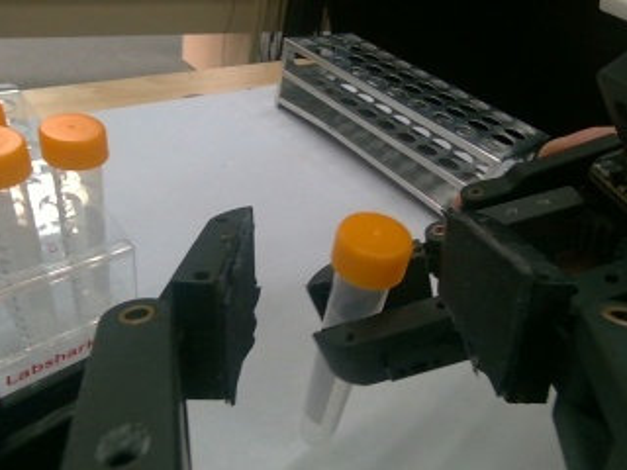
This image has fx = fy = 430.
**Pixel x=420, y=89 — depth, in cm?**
38.9 cm

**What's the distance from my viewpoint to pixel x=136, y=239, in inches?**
10.6 in

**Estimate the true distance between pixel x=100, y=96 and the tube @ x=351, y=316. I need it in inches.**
16.7 in

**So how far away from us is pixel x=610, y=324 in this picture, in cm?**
6.3 cm

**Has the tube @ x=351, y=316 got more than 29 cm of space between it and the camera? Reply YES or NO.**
NO

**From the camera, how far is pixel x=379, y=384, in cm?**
23.2 cm

